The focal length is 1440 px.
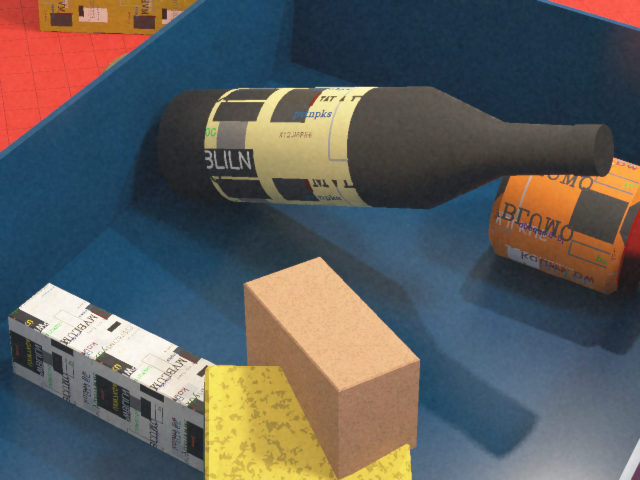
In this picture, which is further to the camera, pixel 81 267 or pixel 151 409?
pixel 81 267

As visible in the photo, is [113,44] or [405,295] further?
[113,44]

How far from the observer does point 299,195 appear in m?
0.919

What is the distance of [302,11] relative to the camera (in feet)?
3.672

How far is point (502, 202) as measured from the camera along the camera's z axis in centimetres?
91.9

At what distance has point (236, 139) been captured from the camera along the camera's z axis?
92.4 centimetres

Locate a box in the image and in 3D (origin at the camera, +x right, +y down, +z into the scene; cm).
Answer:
[335,363], at (0.8, 6.1, 70.5)

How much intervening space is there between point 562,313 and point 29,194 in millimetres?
347

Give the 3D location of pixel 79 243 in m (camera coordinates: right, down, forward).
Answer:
(-0.158, 0.002, 0.943)

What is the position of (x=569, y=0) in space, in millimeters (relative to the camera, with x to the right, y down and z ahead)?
(220, -211, 1267)

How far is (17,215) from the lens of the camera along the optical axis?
0.863 meters

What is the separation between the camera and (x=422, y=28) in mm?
1074

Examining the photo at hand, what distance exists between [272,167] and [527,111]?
0.811ft

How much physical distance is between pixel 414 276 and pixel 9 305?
262 mm

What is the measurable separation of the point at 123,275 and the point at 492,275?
24.4cm

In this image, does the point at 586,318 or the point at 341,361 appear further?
the point at 586,318

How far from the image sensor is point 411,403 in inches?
28.45

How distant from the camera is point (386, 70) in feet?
3.645
